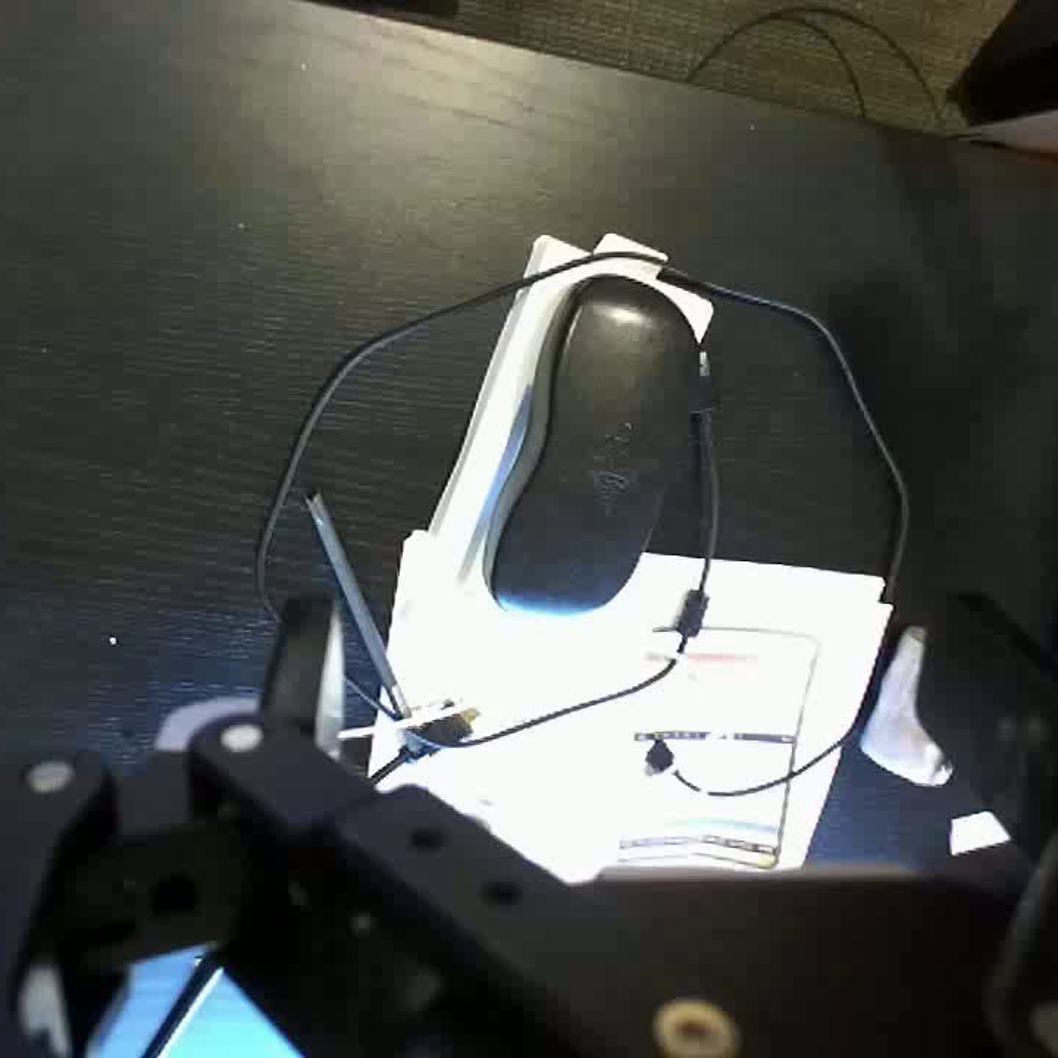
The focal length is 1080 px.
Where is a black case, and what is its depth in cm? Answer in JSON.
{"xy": [606, 443], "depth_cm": 49.6}
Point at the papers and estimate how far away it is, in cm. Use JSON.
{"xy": [738, 691], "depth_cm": 61.9}
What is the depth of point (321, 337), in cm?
51.7
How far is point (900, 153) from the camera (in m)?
0.548
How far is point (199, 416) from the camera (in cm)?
51.7
